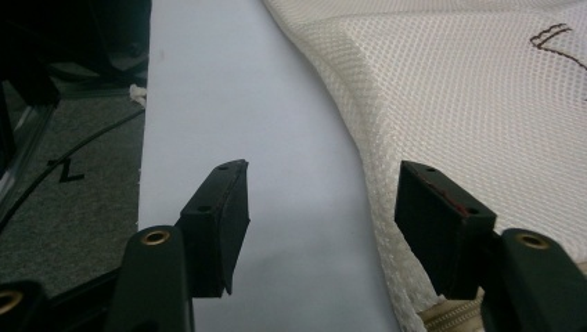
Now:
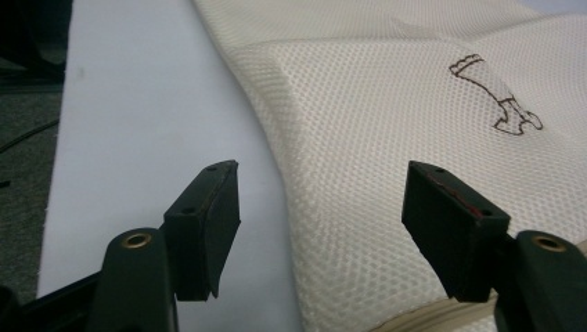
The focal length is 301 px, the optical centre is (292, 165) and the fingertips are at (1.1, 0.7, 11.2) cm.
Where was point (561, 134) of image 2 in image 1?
out of view
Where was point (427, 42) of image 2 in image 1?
[504, 13]
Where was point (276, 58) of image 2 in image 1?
[346, 32]
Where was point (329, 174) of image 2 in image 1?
[405, 143]
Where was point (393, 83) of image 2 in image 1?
[468, 56]
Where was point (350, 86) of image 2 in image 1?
[423, 58]
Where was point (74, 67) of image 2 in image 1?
[155, 50]
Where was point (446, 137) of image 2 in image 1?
[529, 111]
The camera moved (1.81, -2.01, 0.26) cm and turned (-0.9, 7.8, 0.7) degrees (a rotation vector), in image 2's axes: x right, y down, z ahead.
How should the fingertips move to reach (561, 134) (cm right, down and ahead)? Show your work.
In image 1: out of view, so can't triangulate
Depth by eye ≈ 21.3 cm
Right of the camera ≈ 19.3 cm
Down from the camera ≈ -2.2 cm
Offset = (right, down, depth) - fingertips = (19.3, -2.2, 21.3) - (1.1, 0.7, 11.2) = (18.2, -2.9, 10.1) cm
Would the fingertips close on that exact spot? no
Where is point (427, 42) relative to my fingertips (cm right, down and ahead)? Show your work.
In image 1: (504, 13)
Lens distortion: small
With the camera's turn undone = (504, 13) rotated by (0.9, -7.8, -0.7) degrees = (447, 17)
Parallax in y = 17 - 42 = -25 px
Pixels from centre = 17 - 165 = -148 px
Depth = (focal length × move down - pixels from centre × move ahead) / parallax = (301 × (-2.01) - (-148) × 0.26) / (-25) = (-605.01 - (-38.48)) / (-25) = -566.53 / (-25) = 22.7 cm
Right of the camera ≈ 10.2 cm
Down from the camera ≈ -9.4 cm
Offset = (right, down, depth) - fingertips = (10.2, -9.4, 22.7) - (1.1, 0.7, 11.2) = (9.1, -10.1, 11.5) cm
Would the fingertips close on that exact spot? no
